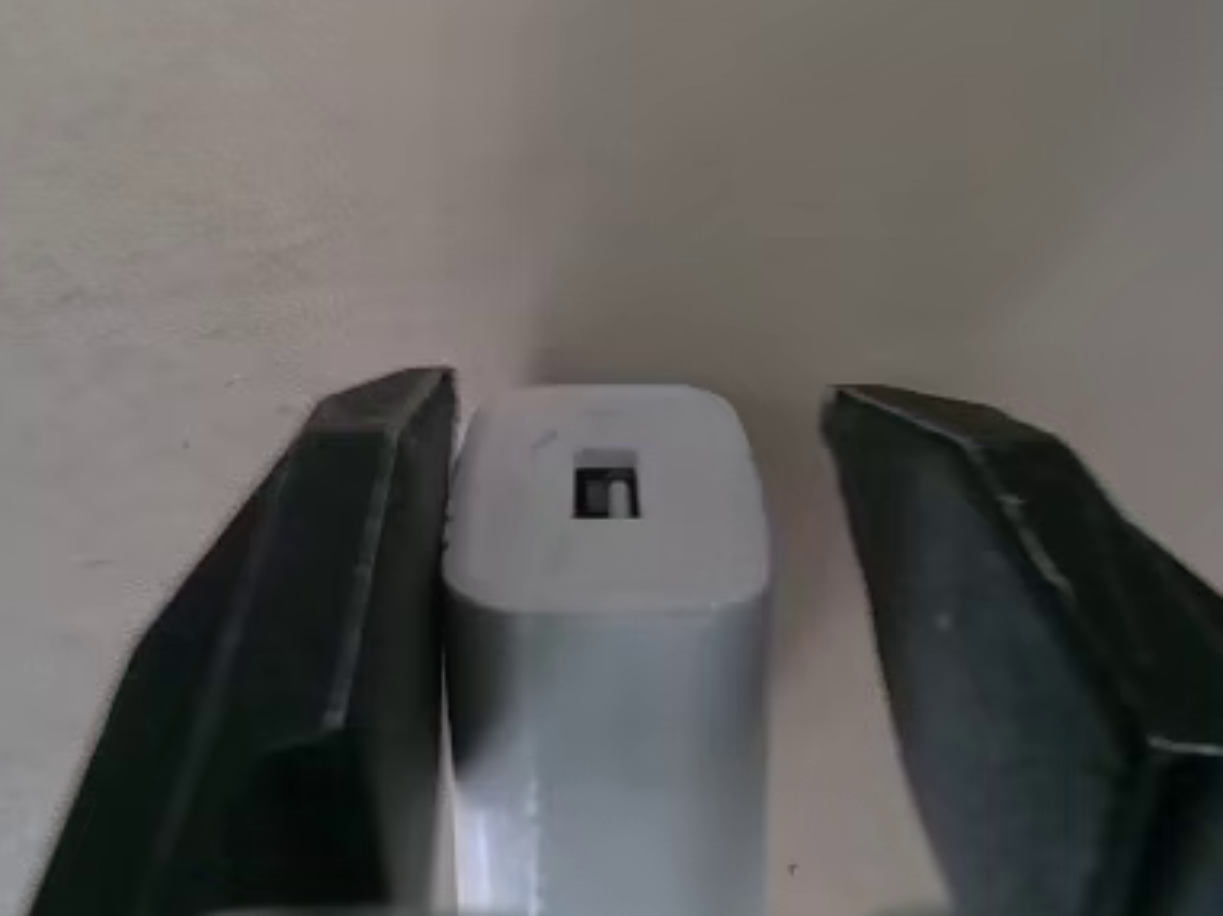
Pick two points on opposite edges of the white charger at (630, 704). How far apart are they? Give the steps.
Physical size ≈ 2.1 cm
Opposite edges: (449, 704), (763, 704)
Size in pixels = 763 - 449 = 314 px
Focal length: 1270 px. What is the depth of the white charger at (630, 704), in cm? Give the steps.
Distance = focal length · physical size / size in pixels = 1270 · 2.1 / 314 = 8.5 cm
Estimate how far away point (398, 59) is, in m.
0.109
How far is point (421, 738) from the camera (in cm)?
7.7
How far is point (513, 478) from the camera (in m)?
0.093
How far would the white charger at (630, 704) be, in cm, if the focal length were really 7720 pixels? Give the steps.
Distance = focal length · physical size / size in pixels = 7720 · 2.1 / 314 = 51.6 cm
